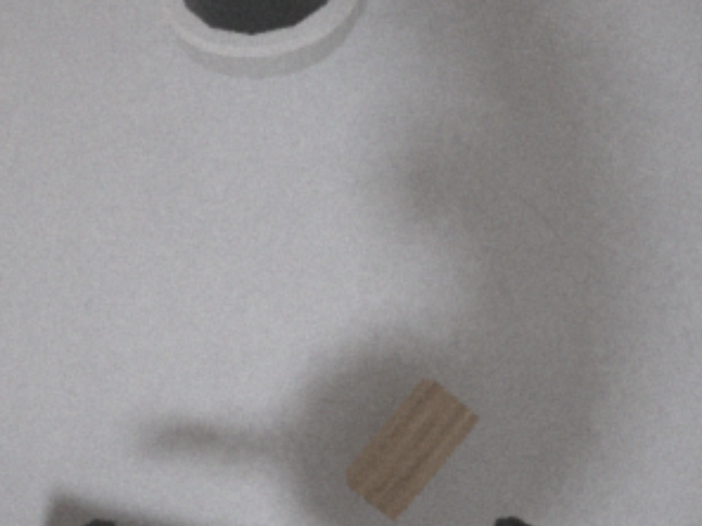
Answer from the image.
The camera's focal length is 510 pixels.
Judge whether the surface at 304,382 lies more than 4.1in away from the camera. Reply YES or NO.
YES.

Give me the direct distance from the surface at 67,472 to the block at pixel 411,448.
5.4in.

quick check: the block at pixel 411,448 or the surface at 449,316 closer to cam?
The block at pixel 411,448.

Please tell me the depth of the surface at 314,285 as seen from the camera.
7.5in.

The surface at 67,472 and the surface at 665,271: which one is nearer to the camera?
The surface at 67,472.

